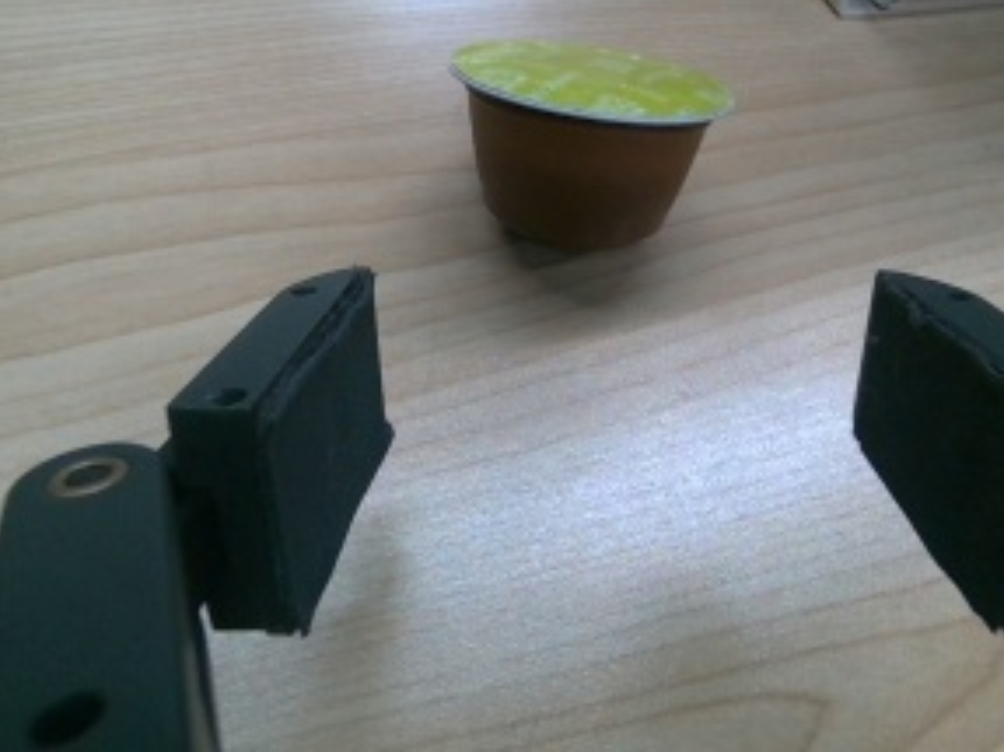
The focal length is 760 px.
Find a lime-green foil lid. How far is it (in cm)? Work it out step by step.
Pixel: (592, 82)
Edges: (457, 60), (729, 105)
Size in pixels = sqrt((729 - 457)^2 + (105 - 60)^2) = 276 px
Physical size: about 5.0 cm
Depth = focal length * physical size / size in pixels = 760 * 5.0 / 276 = 13.8 cm
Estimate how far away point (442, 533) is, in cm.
12.5
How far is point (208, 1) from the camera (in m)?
0.190
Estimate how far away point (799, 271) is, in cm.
16.9
